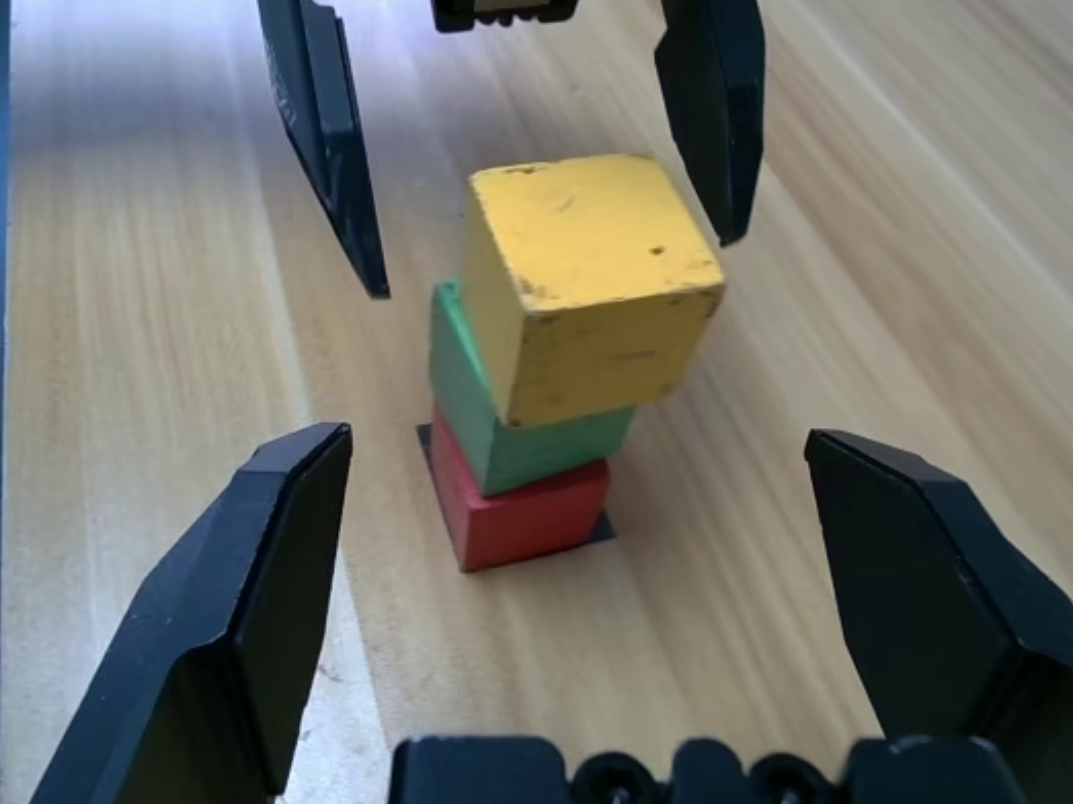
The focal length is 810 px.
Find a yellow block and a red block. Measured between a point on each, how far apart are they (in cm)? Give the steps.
Yellow block: pixel (593, 277), depth ~ 14.7 cm
Red block: pixel (544, 517), depth ~ 22.3 cm
Gap in the image plane ~ 5.3 cm
Depth gap = 22.3 - 14.7 = 7.6 cm
Distance = sqrt(gap in the image plane**2 + depth gap**2) = sqrt(5.3**2 + 7.6**2) = 9.3 cm
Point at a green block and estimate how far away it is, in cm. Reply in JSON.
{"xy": [507, 456], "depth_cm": 19.5}
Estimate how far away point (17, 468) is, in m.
0.240
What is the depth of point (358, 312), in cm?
29.1
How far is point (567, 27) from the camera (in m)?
0.411
